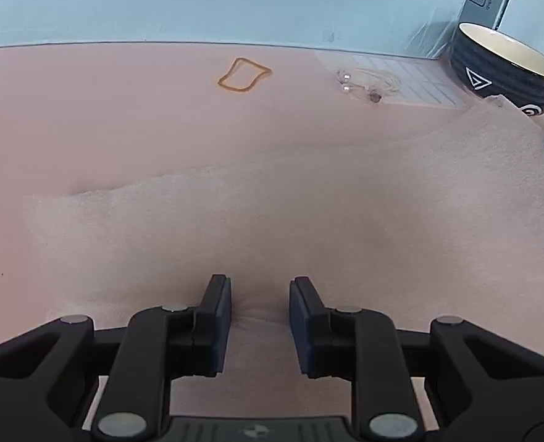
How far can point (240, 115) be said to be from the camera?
10.51 inches

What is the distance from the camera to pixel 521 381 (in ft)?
0.227

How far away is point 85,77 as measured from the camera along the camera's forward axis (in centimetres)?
26.8

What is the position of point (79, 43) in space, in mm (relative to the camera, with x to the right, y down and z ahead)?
(-142, -130, 304)

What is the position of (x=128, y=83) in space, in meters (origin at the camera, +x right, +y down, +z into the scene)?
(-0.091, -0.086, 0.273)

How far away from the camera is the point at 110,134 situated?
228 mm

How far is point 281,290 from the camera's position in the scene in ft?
0.558

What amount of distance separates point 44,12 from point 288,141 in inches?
7.89

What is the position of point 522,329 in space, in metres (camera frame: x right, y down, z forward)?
(0.112, 0.051, 0.183)

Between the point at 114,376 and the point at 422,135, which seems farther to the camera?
the point at 422,135

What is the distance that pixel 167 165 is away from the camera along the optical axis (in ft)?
0.720

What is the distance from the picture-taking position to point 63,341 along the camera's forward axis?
0.085m

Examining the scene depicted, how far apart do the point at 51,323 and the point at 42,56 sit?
10.13 inches

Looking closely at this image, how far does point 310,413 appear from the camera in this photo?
0.460ft

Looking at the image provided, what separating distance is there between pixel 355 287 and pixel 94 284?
0.100m

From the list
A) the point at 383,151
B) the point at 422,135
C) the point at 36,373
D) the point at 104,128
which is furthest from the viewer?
the point at 422,135

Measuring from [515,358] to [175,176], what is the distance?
0.168 meters

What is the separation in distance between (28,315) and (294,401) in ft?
0.309

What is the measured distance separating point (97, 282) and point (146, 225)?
36mm

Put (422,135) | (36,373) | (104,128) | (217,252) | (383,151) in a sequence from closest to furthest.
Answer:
(36,373) < (217,252) < (104,128) < (383,151) < (422,135)

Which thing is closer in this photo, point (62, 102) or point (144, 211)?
point (144, 211)

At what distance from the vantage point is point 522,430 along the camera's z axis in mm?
58
